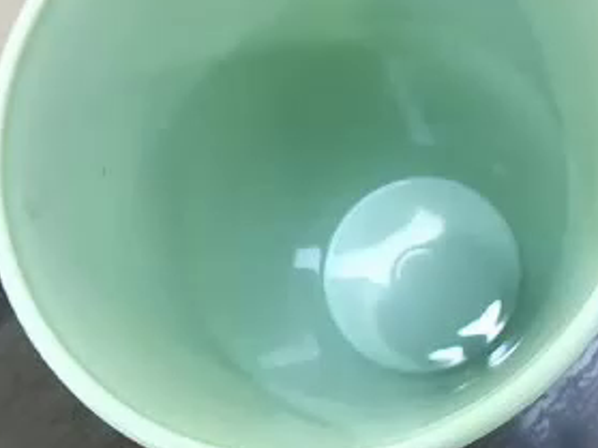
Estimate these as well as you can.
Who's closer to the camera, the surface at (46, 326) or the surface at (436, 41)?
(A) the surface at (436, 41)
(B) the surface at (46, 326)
B

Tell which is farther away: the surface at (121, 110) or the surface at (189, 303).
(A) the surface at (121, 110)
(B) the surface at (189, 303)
B

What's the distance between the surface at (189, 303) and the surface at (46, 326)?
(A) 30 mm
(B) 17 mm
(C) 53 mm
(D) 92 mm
C

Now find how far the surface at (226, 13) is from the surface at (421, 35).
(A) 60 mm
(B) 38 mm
B

